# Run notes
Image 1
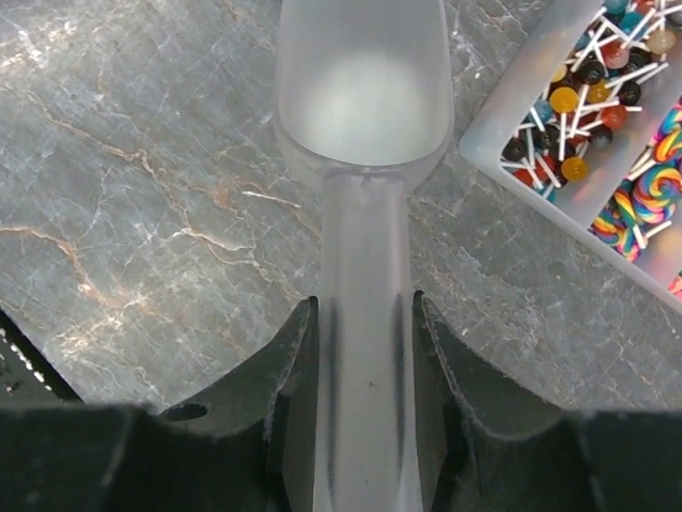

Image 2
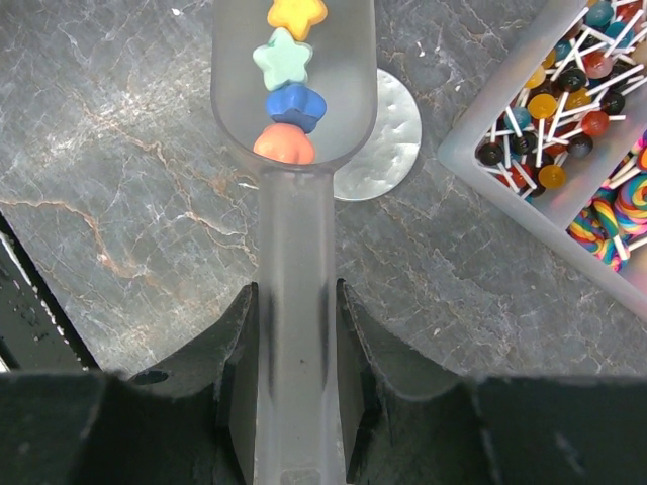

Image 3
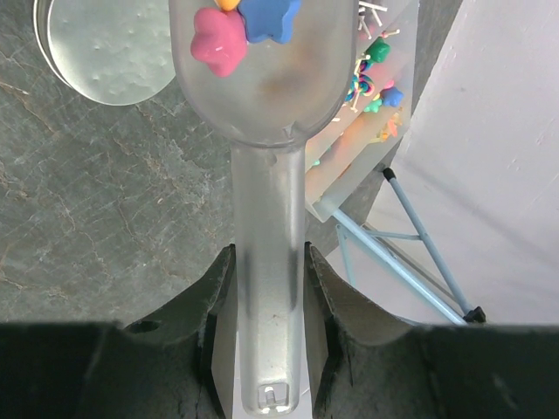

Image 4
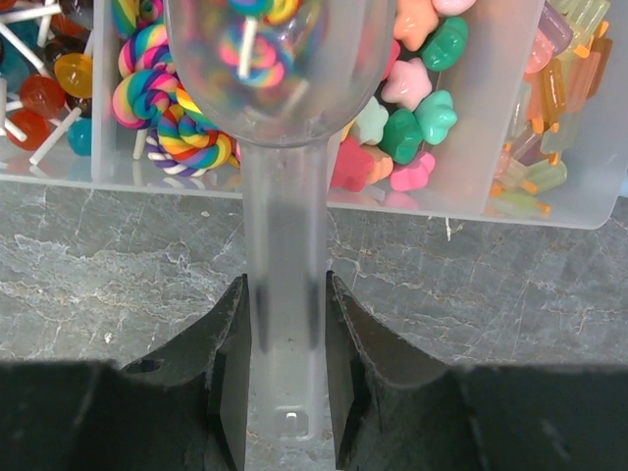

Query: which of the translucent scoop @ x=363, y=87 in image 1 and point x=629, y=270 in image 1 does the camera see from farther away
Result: Point x=629, y=270 in image 1.
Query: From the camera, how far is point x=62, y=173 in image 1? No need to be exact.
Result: Roughly 11 in.
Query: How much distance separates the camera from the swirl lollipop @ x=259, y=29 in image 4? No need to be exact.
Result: Roughly 4 in.
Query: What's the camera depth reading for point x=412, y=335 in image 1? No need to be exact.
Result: Roughly 5 in.
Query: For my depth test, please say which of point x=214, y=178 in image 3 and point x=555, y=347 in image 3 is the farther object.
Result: Point x=214, y=178 in image 3.
